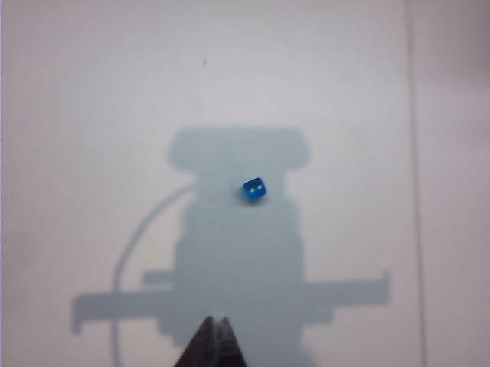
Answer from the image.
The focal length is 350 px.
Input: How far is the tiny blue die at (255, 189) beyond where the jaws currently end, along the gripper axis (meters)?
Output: 0.115 meters
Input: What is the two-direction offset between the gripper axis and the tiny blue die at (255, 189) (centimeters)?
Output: 1.0 centimeters to the right, 3.2 centimeters down
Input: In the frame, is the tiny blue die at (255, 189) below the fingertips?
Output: no
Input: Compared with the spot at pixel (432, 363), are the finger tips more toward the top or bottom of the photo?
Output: top
